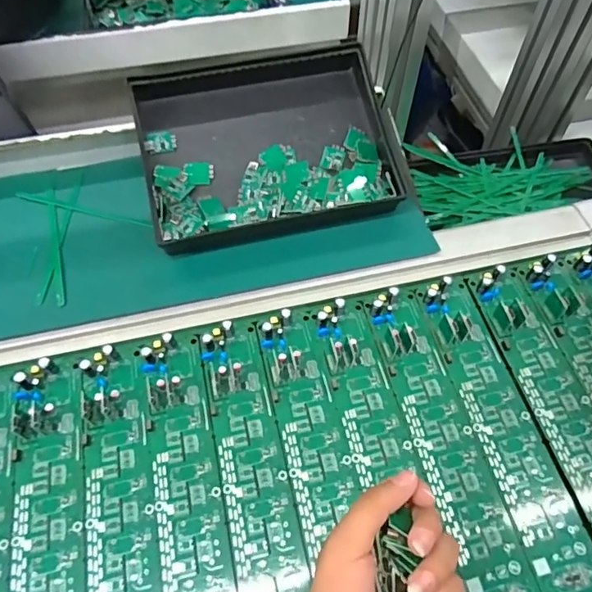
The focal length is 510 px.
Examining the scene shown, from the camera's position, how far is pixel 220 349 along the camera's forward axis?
1.372ft

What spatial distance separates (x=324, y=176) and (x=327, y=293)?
0.375 ft

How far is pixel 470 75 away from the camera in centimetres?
82.7

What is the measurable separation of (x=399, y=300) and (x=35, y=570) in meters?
0.335

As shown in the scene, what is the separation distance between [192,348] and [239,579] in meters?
0.176

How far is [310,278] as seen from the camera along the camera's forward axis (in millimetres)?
457

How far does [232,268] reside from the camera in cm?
45.8

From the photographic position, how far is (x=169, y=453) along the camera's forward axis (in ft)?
1.235

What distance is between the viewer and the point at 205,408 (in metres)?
0.394

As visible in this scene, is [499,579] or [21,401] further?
[21,401]

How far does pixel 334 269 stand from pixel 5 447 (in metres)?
0.297

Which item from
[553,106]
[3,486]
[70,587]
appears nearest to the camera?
[70,587]

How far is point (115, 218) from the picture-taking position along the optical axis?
503mm

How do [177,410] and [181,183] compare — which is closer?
[177,410]

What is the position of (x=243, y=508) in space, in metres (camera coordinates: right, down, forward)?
(-0.037, 0.149, 0.355)

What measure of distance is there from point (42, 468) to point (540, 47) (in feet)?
2.426

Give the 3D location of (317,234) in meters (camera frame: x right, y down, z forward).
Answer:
(0.020, -0.057, 0.474)

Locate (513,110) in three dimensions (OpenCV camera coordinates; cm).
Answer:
(32.2, -27.4, 74.9)

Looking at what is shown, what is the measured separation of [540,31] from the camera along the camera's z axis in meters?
0.653

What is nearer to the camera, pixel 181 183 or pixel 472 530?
pixel 472 530

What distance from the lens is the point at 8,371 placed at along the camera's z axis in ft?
1.332

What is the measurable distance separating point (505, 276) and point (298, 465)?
0.825 feet

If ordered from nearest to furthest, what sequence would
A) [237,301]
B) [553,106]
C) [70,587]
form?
[70,587]
[237,301]
[553,106]
